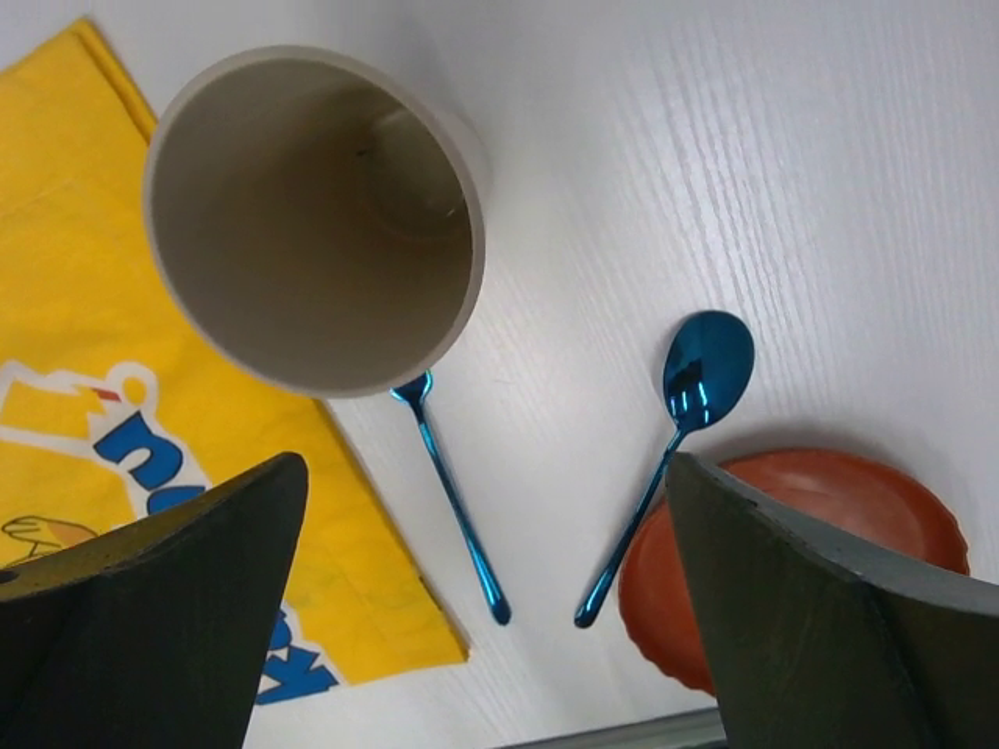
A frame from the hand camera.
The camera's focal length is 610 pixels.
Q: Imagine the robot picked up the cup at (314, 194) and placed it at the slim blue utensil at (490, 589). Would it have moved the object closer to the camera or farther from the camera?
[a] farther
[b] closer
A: [a]
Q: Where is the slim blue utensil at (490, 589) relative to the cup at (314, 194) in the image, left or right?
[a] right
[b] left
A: [a]
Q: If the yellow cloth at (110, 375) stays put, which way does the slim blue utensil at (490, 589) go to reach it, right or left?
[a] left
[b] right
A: [a]
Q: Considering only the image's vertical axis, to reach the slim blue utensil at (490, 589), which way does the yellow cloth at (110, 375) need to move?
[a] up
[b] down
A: [b]
